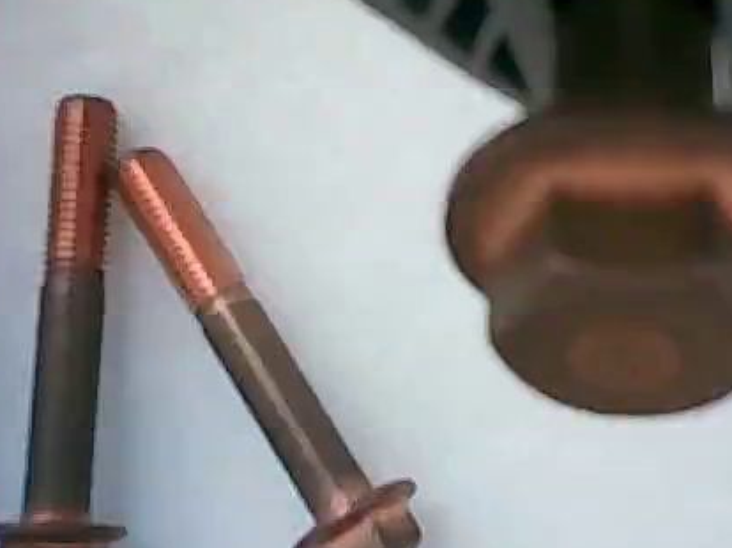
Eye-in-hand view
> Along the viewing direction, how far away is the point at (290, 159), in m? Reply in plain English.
The depth is 0.257 m.
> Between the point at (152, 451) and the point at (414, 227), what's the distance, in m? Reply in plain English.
Looks like 0.113 m.
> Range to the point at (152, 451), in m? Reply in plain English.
Roughly 0.272 m from the viewpoint.
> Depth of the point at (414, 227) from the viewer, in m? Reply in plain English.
That's 0.261 m.
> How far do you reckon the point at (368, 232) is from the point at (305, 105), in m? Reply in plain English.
approx 0.045 m
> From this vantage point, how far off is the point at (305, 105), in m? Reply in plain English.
Somewhere near 0.254 m.
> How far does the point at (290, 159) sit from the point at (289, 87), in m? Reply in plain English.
Estimated: 0.023 m.
